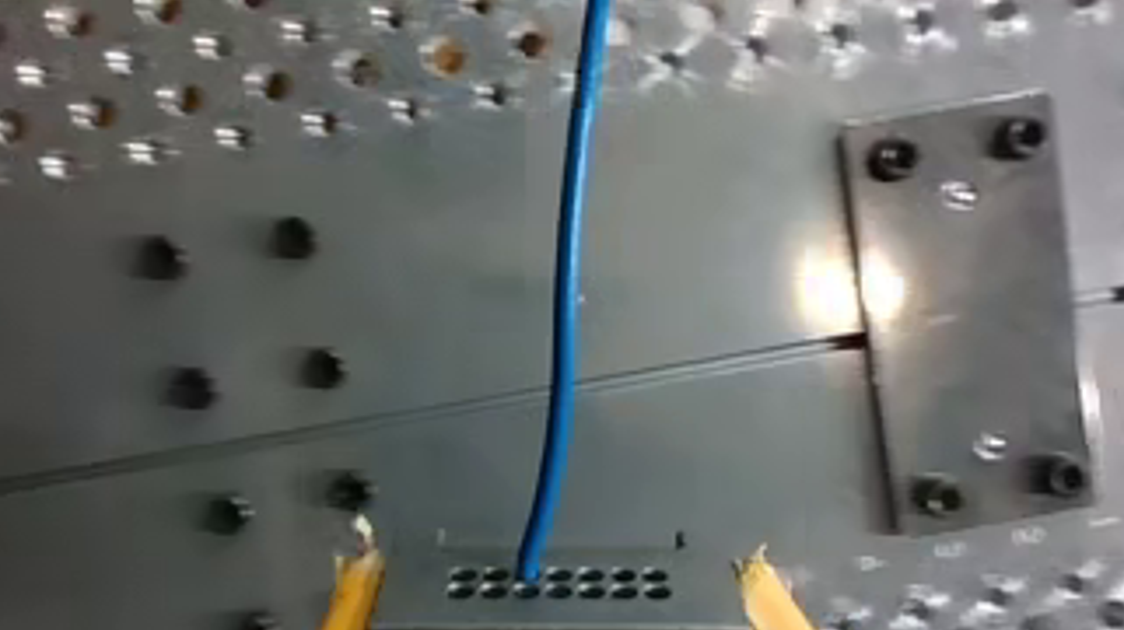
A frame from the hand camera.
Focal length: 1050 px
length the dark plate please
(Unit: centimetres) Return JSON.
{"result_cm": 10.0}
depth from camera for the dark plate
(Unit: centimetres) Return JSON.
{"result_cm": 25.2}
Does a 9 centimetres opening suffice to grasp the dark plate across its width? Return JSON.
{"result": true}
